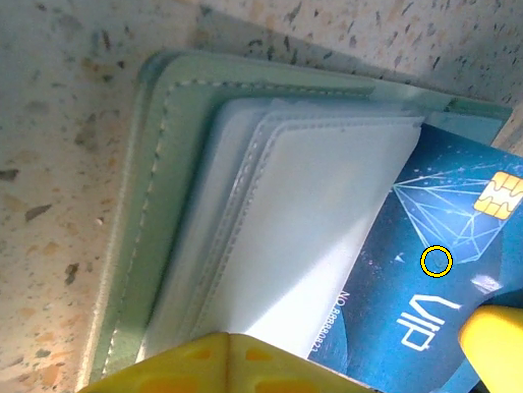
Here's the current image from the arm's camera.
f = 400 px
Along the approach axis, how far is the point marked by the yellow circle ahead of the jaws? 2.6 centimetres.
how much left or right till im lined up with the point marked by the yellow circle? Right 5.9 centimetres.
